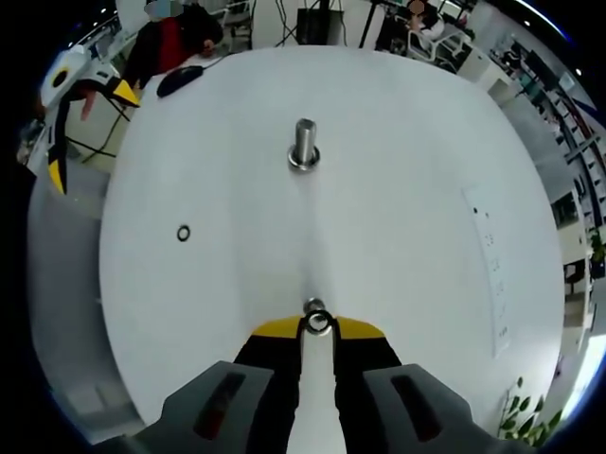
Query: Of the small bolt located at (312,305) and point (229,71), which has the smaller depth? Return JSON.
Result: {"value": "small bolt located at (312,305)"}
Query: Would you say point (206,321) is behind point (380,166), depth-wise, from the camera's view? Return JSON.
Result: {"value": false}
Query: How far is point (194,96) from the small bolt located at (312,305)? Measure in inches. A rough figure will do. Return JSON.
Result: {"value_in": 15}
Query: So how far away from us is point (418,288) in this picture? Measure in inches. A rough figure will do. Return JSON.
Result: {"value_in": 8}
